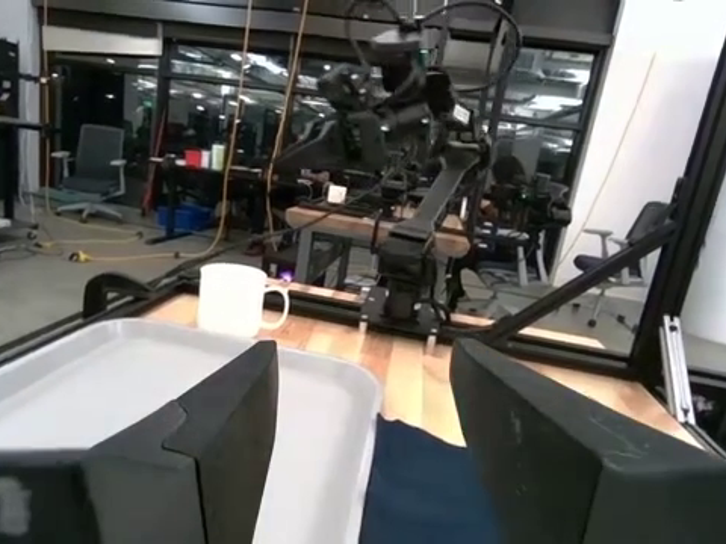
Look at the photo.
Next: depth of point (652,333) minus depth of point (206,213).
roughly -13.0 ft
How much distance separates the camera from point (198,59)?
roughly 14.7 ft
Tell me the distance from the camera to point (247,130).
roughly 14.8 ft
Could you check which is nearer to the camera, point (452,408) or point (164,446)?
point (164,446)
